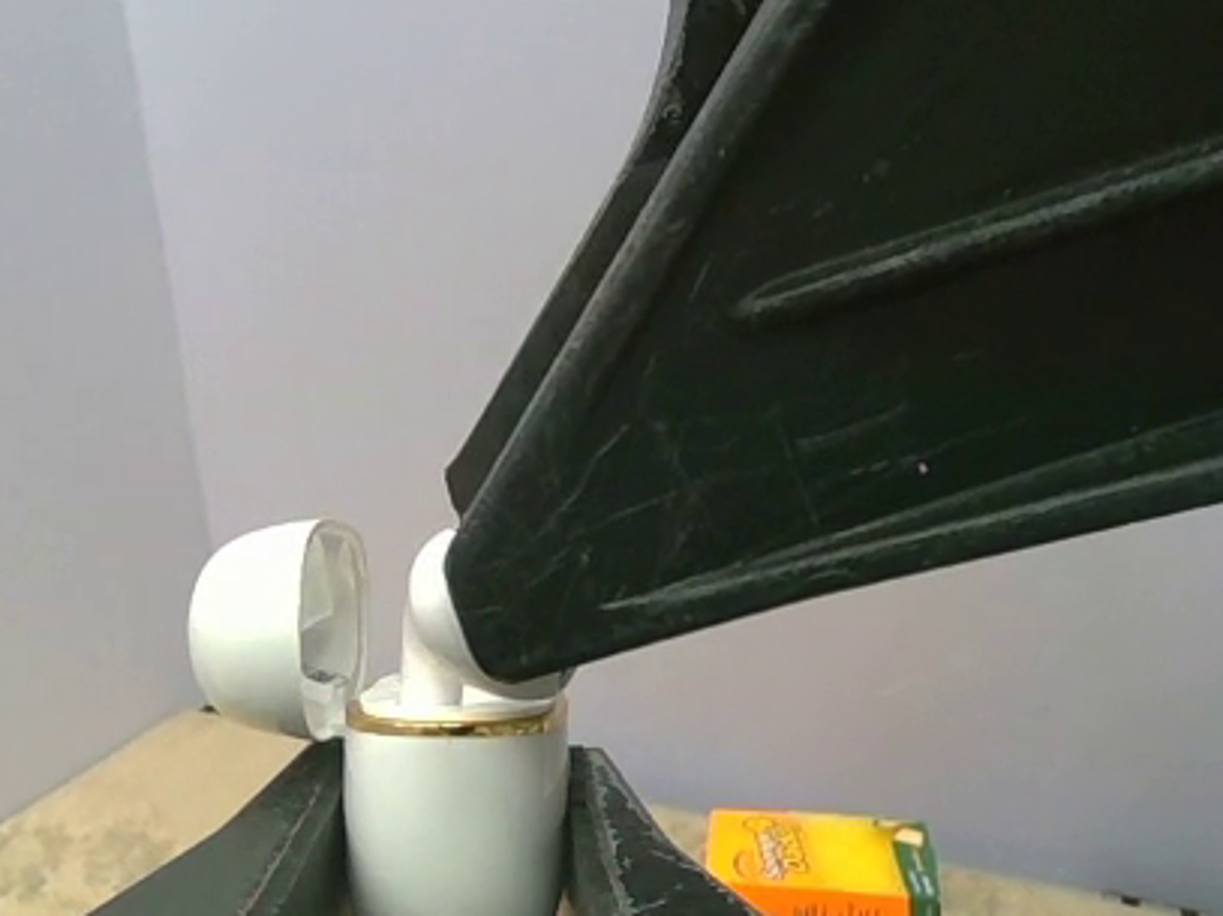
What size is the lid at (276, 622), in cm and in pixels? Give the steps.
Physical size ~ 2.1 cm
Edge pixels: (276, 527), (276, 731)
Size in the image = 731 - 527 = 204 px
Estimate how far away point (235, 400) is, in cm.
85.6
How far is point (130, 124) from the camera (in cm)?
79.6
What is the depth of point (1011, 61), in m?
0.089
